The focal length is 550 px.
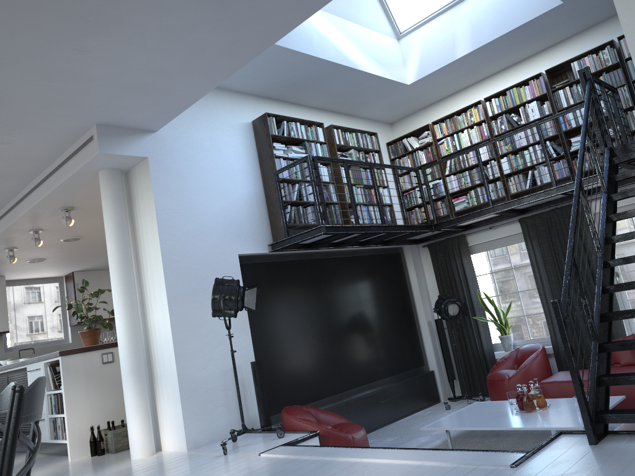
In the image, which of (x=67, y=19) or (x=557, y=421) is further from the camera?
(x=557, y=421)

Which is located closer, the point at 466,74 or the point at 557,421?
the point at 557,421

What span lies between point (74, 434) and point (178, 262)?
7.78 ft

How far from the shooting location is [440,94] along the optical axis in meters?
8.41

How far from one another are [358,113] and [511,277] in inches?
132

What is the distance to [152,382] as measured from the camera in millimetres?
5756

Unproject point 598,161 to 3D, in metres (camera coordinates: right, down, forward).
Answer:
(2.35, -0.46, 4.60)

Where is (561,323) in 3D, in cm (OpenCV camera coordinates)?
(145, 64, 326)

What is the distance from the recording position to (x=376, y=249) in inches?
327

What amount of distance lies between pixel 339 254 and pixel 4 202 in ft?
15.1

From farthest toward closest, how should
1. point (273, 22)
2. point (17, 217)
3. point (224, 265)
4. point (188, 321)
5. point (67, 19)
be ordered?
point (17, 217)
point (224, 265)
point (188, 321)
point (273, 22)
point (67, 19)

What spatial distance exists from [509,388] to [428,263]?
2.49m

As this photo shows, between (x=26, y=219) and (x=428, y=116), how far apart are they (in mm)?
6066

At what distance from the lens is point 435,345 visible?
335 inches

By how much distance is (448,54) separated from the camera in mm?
7370

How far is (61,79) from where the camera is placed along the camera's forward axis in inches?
179

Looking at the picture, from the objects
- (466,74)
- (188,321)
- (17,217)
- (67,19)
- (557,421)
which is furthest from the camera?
(466,74)

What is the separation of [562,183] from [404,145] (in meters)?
2.50

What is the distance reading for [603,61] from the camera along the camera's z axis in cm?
673

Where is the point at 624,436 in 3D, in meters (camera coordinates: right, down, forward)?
(1.77, 1.28, 3.18)

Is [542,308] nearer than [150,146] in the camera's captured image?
No

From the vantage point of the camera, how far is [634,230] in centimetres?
685

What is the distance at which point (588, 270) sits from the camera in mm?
6960
